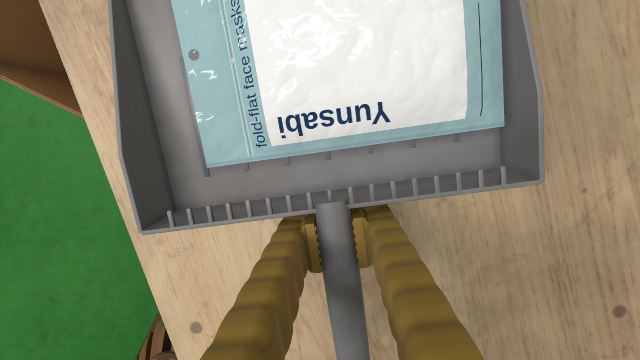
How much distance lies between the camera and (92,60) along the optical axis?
28.2cm

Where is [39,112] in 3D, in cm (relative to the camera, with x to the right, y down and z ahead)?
(-104.7, -25.2, 121.7)

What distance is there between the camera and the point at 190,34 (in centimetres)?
20.9

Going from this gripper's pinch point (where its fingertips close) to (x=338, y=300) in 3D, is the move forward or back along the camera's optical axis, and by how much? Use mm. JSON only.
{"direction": "back", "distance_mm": 34}

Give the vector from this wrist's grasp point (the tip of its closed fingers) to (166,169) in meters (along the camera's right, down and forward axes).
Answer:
(-0.126, -0.041, 0.010)

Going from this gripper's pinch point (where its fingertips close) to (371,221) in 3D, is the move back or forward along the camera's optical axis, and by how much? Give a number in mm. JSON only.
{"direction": "back", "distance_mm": 41}

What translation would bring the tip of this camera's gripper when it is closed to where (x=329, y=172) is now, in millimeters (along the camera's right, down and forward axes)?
(-5, -38, 5)

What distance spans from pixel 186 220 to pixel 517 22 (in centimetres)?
23.3

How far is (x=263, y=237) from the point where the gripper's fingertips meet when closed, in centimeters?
9.5

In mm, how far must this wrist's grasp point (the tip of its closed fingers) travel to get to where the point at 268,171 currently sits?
64

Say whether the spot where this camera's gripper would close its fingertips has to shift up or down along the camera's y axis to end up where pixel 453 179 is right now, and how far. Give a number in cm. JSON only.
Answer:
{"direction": "up", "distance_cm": 3.3}

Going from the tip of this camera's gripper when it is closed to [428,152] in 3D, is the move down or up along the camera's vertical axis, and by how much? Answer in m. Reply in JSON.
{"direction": "up", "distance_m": 0.052}

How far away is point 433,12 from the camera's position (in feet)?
0.617

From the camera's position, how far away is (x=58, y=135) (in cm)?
122.7

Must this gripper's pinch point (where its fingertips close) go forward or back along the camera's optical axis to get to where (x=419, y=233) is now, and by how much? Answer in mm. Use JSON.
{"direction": "forward", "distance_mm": 59}

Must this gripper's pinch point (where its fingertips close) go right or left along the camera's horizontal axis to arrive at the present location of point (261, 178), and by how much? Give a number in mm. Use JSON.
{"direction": "left", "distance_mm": 55}

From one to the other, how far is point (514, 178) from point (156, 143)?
23.8 centimetres

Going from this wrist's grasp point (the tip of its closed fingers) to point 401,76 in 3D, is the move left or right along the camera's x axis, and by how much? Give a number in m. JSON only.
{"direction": "right", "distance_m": 0.037}

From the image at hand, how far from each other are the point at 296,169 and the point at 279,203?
0.098 feet

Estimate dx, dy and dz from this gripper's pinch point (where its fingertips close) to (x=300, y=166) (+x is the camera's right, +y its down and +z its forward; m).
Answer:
(-0.026, -0.043, 0.005)
